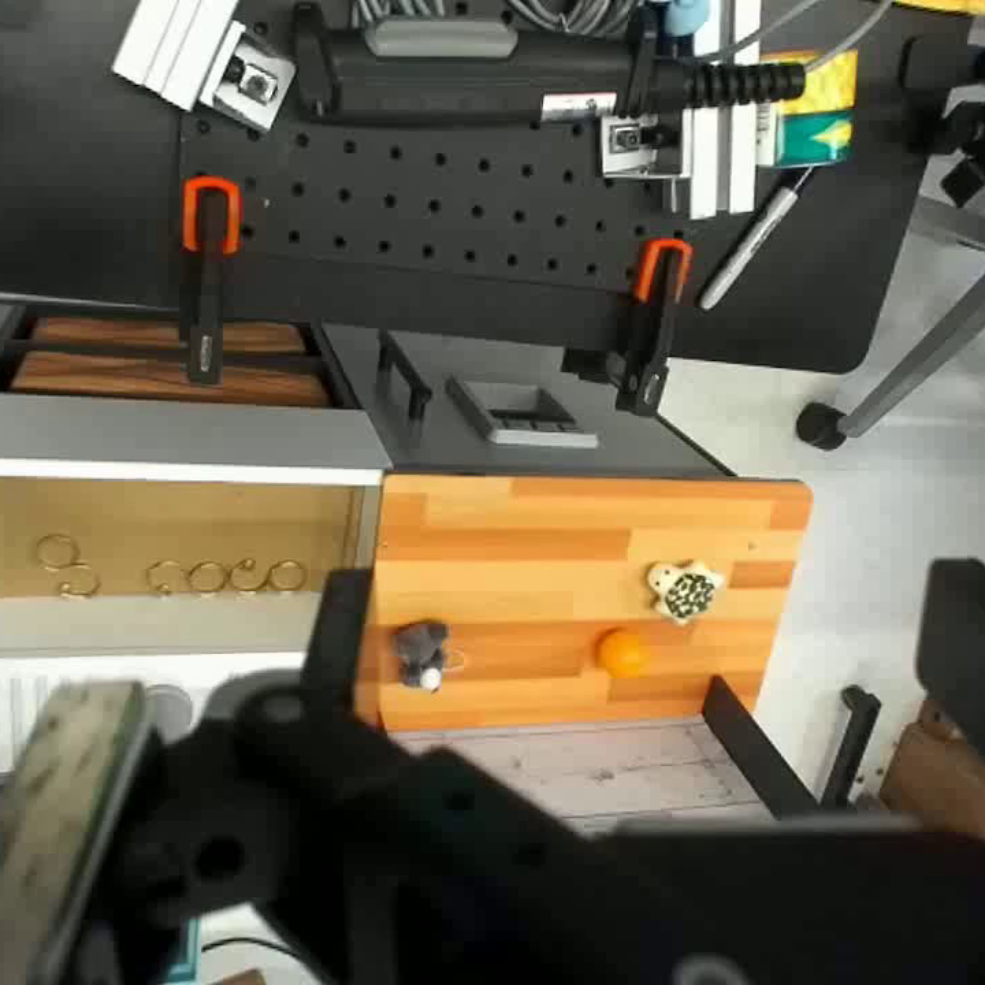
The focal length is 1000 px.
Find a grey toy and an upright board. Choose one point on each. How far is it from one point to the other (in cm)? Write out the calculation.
Grey toy: pixel (419, 654), depth ≈ 85.7 cm
Upright board: pixel (568, 768), depth ≈ 93.1 cm
Offset across the image ≈ 17.8 cm
Depth offset = 93.1 − 85.7 = 7.4 cm
Straight-line distance = √(offset across the image² + depth offset²) = √(17.8² + 7.4²) = 19.3 cm
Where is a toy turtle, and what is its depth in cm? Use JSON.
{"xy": [684, 590], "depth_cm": 91.7}
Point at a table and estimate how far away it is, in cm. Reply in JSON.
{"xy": [501, 587], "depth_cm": 86.7}
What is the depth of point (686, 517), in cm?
88.5
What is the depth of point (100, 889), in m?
0.087
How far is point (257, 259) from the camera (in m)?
0.571
